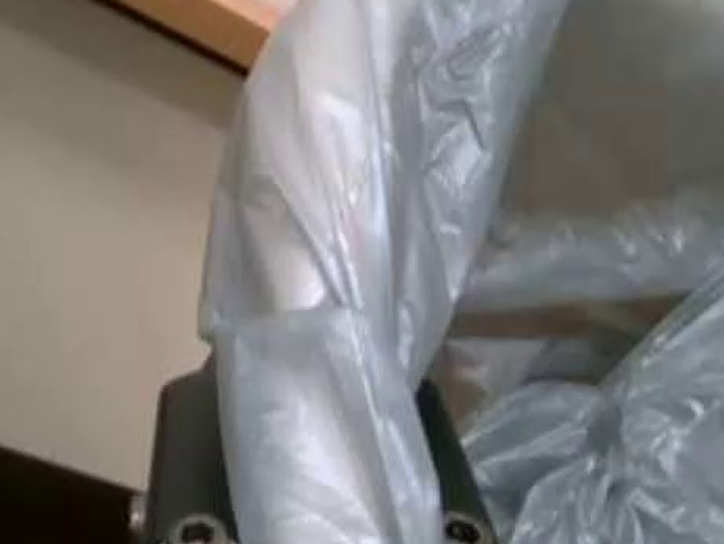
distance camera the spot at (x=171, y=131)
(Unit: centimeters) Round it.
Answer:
28 centimeters.
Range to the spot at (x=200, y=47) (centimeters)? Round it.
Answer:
28 centimeters.
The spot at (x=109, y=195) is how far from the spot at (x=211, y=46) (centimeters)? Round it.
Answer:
6 centimeters.
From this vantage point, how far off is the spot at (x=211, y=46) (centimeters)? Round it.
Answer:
26 centimeters.
